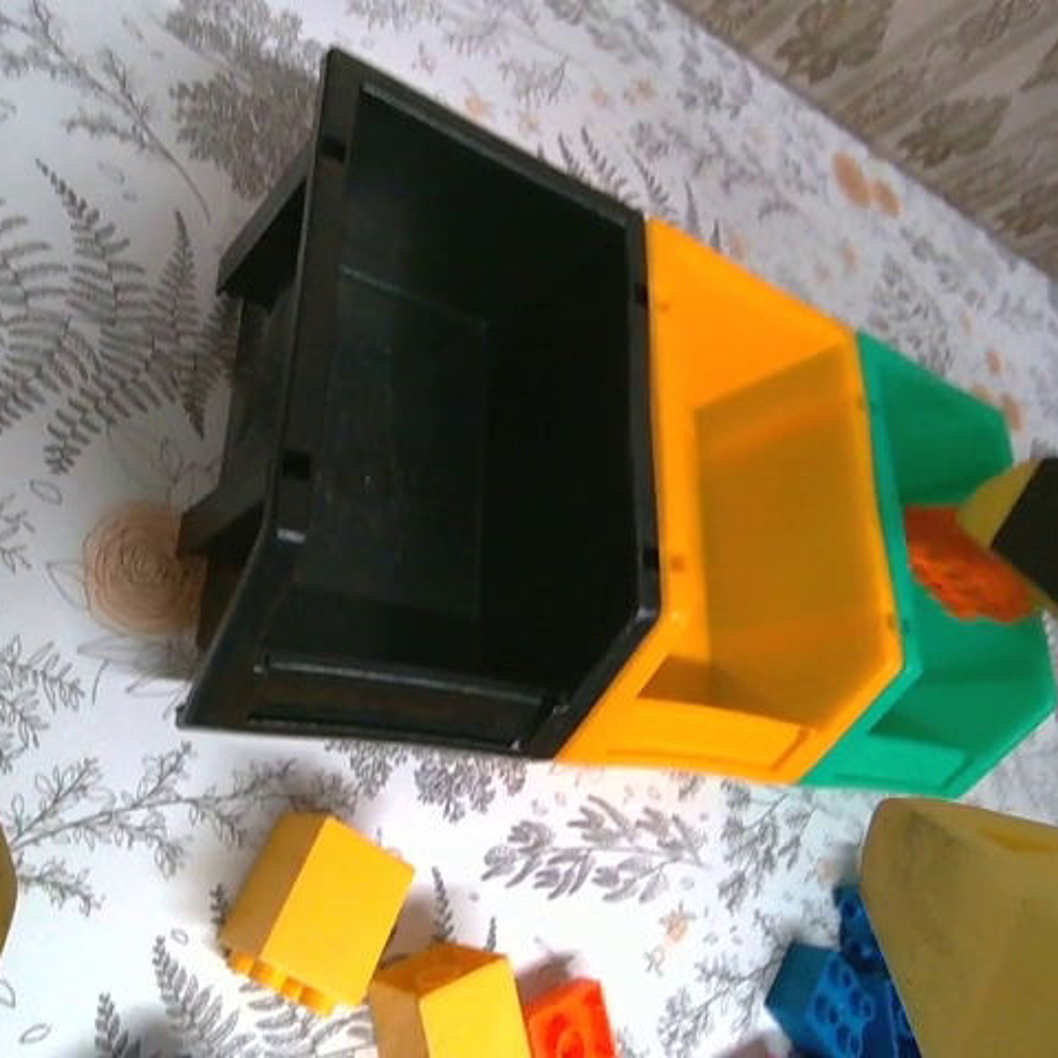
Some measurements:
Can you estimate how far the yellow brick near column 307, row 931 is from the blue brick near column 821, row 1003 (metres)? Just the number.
0.230
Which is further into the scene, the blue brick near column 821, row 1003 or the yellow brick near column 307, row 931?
blue brick
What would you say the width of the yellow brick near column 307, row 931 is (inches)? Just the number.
1.6
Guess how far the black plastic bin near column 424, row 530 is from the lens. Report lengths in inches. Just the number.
11.9
